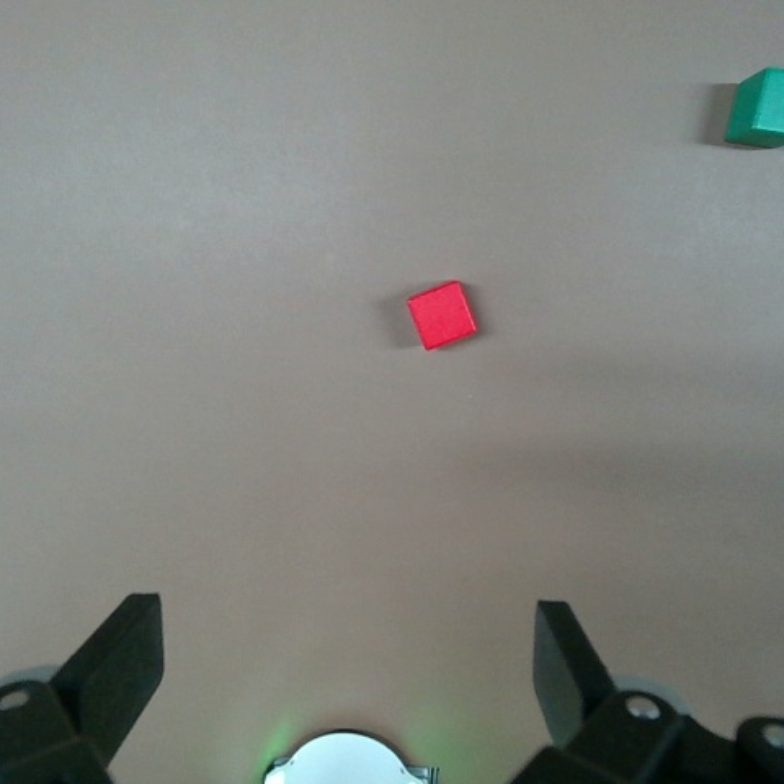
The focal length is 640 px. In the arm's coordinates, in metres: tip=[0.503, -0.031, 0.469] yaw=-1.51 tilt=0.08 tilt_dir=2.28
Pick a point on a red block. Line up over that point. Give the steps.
Red block: at (443, 319)
Where the gripper would land: (409, 396)
Offset right in the picture ≈ 0.034 m
Offset up in the picture ≈ 0.077 m
Picture right, in the arm's axes = (cos(yaw), sin(yaw)) = (cos(-1.51), sin(-1.51)) = (0.061, -0.998)
Picture up, in the arm's axes = (-sin(yaw), cos(yaw)) = (0.998, 0.061)
Move = offset right · picture right + offset up · picture up = 0.034 · (0.061, -0.998) + 0.077 · (0.998, 0.061) = (0.079, -0.029) m
Goal = tip + move = (0.503, -0.031) + (0.079, -0.029) = (0.582, -0.060) m
Distance to move = √(0.079² + (-0.029)²) = 0.084 m
Lined up before the move (within 0.02 m)? 0.084 ≥ 0.02, so no
